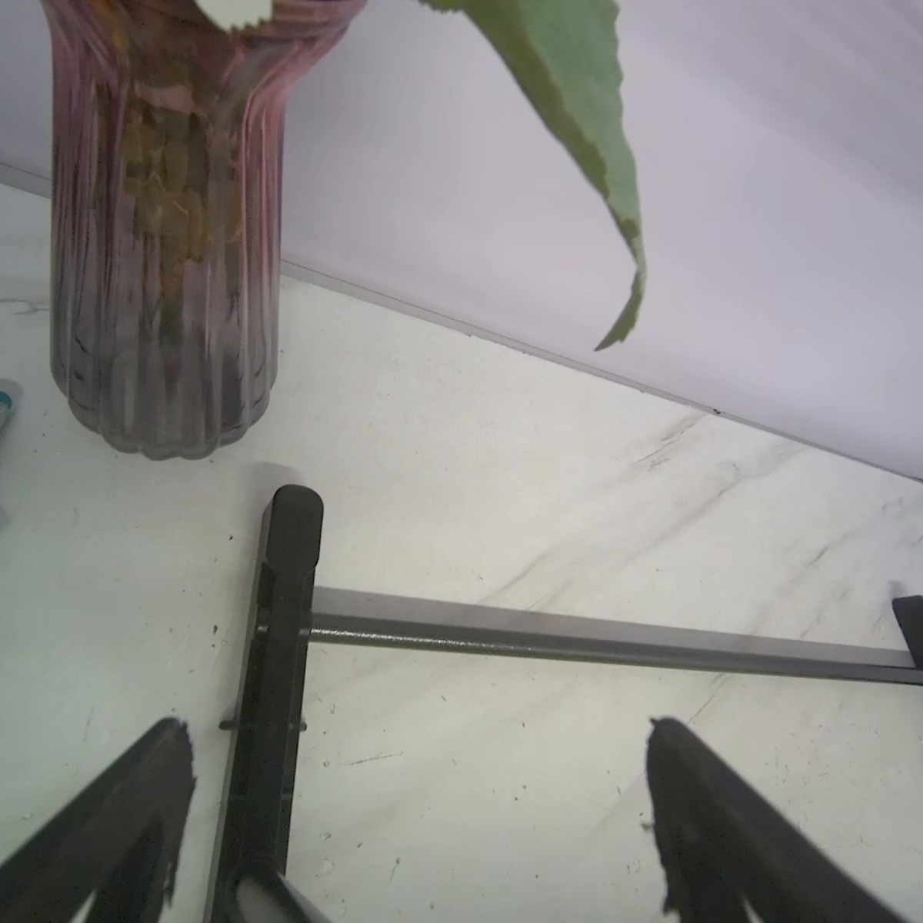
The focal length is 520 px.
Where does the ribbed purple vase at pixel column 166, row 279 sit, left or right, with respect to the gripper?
Left.

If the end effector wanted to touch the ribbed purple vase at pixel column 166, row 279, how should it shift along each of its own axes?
91 mm left, 57 mm up and 127 mm forward.

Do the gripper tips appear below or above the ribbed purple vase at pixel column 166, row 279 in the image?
Below.

